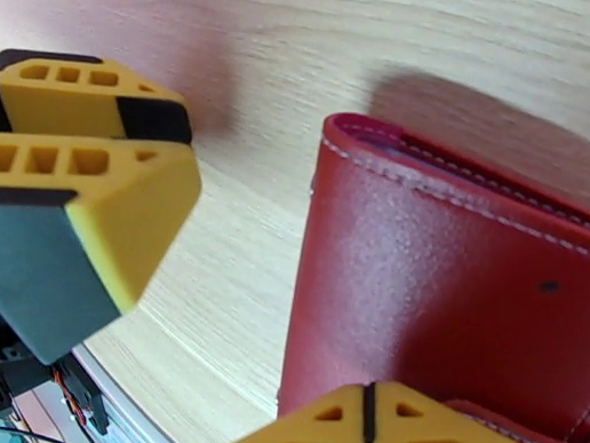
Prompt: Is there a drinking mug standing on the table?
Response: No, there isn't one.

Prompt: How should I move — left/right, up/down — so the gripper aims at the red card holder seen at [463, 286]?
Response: 2cm right / 3cm up

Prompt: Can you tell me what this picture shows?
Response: A red leather-like item with stitched edges, possibly a wallet or case, rests on a light wood-grain surface, with yellow and black gripper parts close to the camera and some wiring in the lower left corner.

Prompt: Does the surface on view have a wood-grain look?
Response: Yes, it does.

